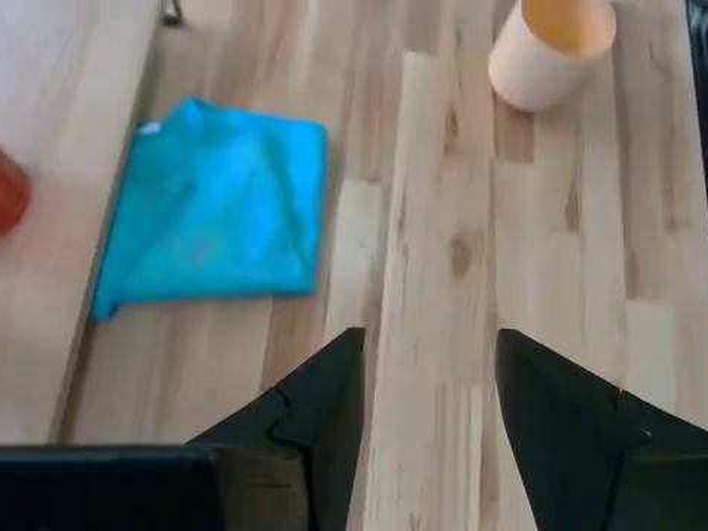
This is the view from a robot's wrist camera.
Operator: What's the camera's distance to the surface at (185,155)? A rough figure will do.
Robot: roughly 40 cm
Operator: Which one's nearer, the surface at (571,506) or the mug @ (552,53)?
Robot: the surface at (571,506)
Operator: I want to know how far the surface at (521,304) is from the camera. A rough figure will do.
Robot: roughly 41 cm
Operator: Who's farther from the camera here, the surface at (185,378) or the surface at (28,400)?
Robot: the surface at (185,378)
